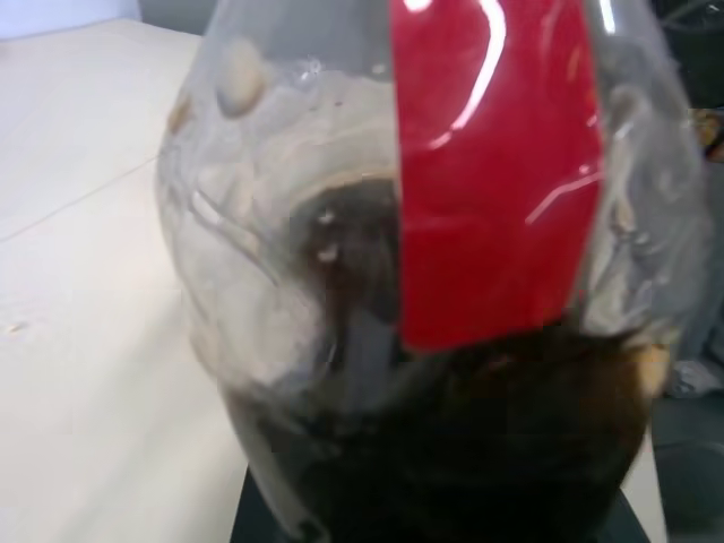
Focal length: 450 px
pixel (45, 475) depth estimate: 179 millimetres
far object pixel (5, 485) vs pixel (325, 106): Pixel (5, 485)
lens-to-pixel (631, 449) distance: 106 millimetres
distance from camera to pixel (177, 380): 221 millimetres
depth at pixel (231, 174): 156 millimetres
